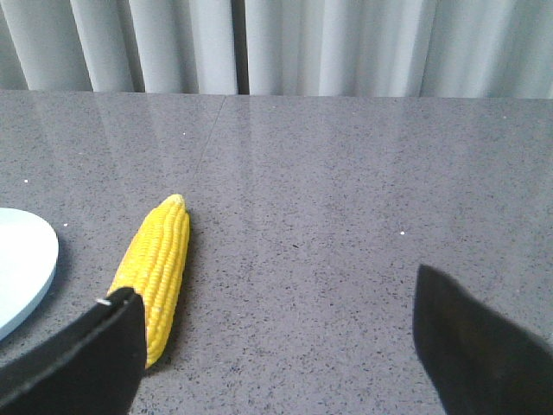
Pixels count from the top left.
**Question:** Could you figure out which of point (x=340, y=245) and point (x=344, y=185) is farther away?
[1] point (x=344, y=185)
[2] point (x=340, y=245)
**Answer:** [1] point (x=344, y=185)

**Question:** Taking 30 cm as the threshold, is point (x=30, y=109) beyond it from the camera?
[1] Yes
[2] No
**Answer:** [1] Yes

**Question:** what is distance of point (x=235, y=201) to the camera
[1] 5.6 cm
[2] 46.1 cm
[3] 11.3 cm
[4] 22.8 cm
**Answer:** [2] 46.1 cm

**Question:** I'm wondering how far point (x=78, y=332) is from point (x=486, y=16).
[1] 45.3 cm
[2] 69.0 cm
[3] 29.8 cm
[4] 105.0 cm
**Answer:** [2] 69.0 cm

